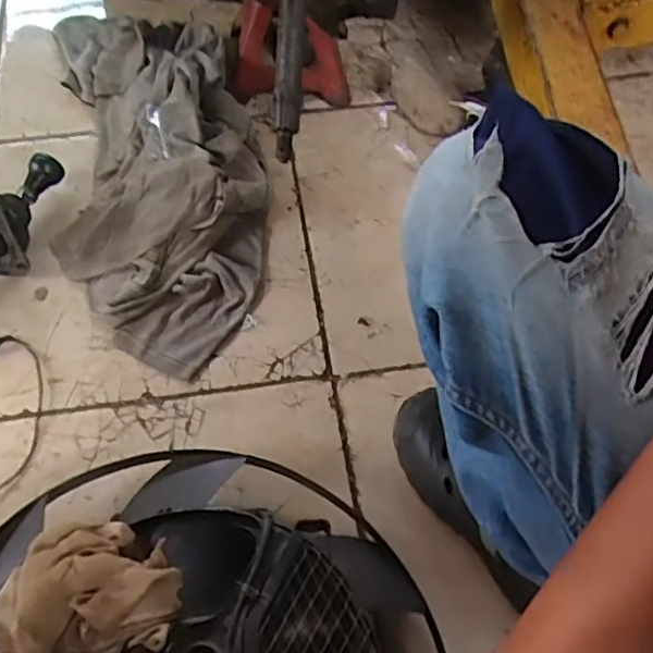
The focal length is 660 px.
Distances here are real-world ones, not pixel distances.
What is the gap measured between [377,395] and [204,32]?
0.547 m

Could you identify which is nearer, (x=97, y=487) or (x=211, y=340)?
(x=97, y=487)

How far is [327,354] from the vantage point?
0.754m

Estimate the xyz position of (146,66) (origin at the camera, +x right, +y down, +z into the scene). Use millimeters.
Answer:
(-235, -339, 853)

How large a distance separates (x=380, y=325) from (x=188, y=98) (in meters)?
0.367

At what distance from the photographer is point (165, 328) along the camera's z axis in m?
0.746

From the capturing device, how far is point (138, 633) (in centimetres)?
49.3

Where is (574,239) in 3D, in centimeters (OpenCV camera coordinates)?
(12.9, -4.5, 34.7)

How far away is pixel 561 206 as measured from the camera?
0.348 m

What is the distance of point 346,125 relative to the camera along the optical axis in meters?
0.900

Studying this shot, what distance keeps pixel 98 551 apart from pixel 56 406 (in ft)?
0.776

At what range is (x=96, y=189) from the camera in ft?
2.678

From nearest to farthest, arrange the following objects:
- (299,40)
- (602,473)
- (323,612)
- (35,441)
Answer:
(602,473)
(323,612)
(299,40)
(35,441)

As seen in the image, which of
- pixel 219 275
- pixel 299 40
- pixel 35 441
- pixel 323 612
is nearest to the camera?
pixel 323 612

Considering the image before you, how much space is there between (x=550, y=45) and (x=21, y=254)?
64.8 centimetres

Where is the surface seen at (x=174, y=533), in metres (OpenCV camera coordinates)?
(-0.131, 0.179, 0.564)

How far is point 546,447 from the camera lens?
1.228ft

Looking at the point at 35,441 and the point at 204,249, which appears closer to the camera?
the point at 35,441

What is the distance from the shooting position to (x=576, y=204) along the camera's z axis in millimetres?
348

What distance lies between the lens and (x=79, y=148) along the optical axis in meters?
0.849

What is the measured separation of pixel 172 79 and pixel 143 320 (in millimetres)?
314

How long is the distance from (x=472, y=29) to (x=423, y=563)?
755 millimetres

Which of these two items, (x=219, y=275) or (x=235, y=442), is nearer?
(x=235, y=442)
